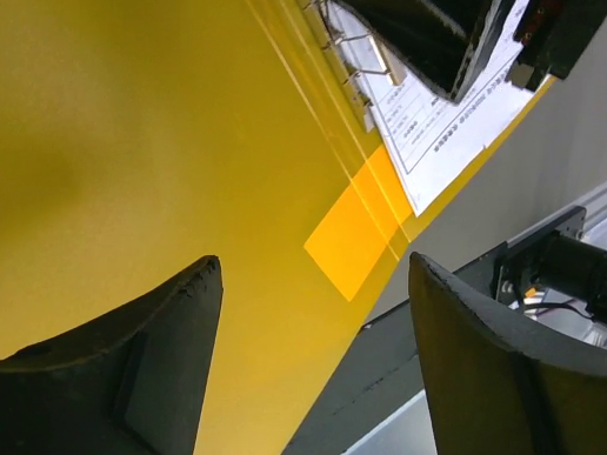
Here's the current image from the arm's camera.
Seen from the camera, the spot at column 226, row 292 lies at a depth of 257 mm.
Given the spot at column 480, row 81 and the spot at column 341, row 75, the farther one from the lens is the spot at column 480, row 81.
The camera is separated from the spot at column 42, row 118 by 171 mm.
